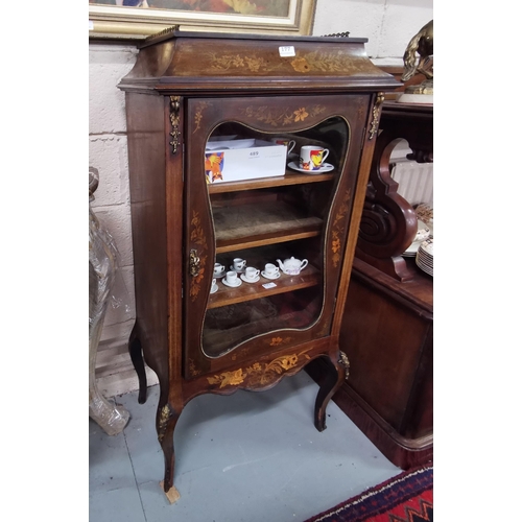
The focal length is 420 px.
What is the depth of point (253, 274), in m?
1.245
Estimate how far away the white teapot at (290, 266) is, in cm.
129.9
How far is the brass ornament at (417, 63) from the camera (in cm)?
133.2
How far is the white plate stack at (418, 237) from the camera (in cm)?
160.5
